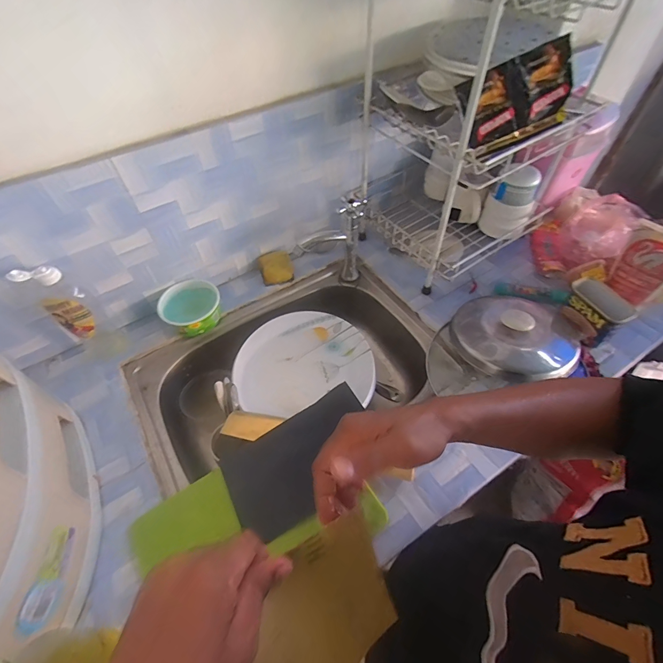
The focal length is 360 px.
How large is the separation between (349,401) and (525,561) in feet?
1.100

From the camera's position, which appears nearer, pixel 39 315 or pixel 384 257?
pixel 39 315

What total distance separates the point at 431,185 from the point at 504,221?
0.658 ft

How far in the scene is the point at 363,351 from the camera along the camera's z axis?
0.673 meters

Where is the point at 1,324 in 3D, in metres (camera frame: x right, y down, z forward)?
(-0.527, -0.012, 0.580)

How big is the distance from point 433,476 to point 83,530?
1.552 ft

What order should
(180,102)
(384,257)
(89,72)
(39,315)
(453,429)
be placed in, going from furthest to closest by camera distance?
(384,257) → (39,315) → (180,102) → (89,72) → (453,429)

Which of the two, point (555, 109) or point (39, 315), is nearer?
point (555, 109)

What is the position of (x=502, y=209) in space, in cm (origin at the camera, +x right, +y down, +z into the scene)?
(34.7, -24.7, 73.4)

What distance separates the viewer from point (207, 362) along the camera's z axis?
2.359 feet

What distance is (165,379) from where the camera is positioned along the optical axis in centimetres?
66.1

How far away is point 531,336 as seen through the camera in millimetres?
606

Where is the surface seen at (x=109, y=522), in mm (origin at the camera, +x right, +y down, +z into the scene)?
(-315, 271, 515)

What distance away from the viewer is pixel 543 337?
60.3 cm

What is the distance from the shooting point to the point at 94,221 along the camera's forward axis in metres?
0.564

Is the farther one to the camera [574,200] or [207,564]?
[574,200]

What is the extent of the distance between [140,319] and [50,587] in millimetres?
451

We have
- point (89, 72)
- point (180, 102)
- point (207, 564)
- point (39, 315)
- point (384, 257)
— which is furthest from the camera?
point (384, 257)

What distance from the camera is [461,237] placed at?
0.791 metres

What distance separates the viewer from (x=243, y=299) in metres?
0.744

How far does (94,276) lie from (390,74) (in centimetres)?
65.9

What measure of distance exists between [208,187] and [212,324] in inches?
9.88

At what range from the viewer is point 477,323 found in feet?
2.155
